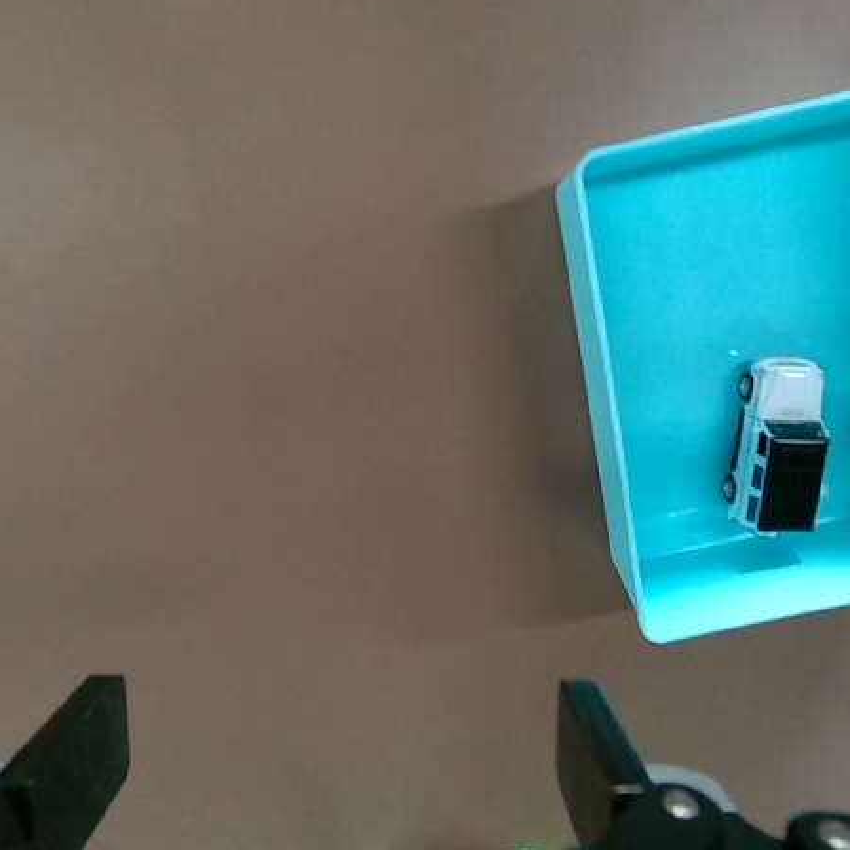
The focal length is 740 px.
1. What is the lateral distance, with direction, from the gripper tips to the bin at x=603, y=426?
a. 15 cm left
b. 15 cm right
b.
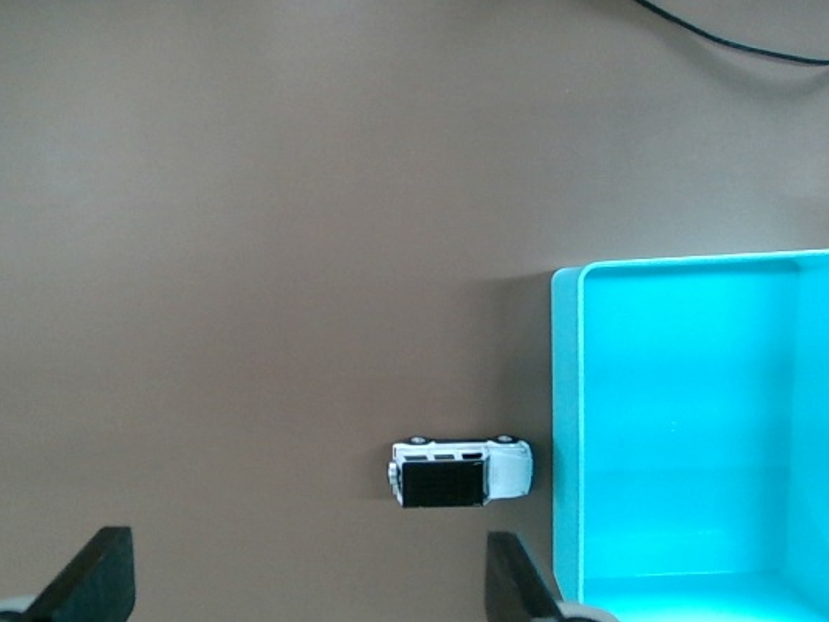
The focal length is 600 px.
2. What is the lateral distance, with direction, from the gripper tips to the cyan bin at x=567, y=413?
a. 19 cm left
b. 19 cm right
b.
